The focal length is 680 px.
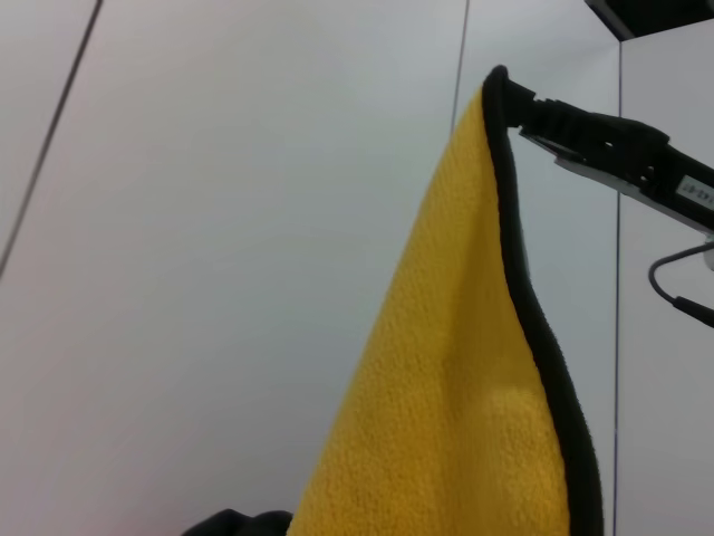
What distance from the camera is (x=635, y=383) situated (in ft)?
2.840

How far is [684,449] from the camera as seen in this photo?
812 millimetres

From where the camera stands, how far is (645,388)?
0.858 m
